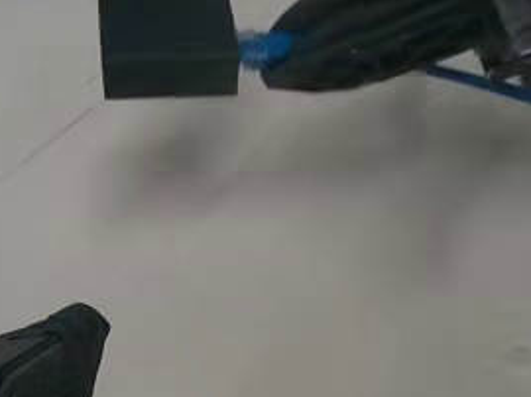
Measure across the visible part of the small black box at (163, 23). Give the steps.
Real size ≈ 4.2 cm
Opposite edges: (101, 25), (233, 21)
Size in the image = √((233 − 101)² + (25 − 21)²) = 132 px
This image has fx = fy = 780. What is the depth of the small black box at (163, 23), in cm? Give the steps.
Depth = focal length × real size / size in the image = 780 × 4.2 / 132 = 24.8 cm
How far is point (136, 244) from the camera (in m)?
0.28
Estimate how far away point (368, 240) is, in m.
0.28
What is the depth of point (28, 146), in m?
0.32
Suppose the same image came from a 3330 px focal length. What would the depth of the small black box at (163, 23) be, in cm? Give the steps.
Depth = focal length × real size / size in the image = 3330 × 4.2 / 132 = 106.0 cm
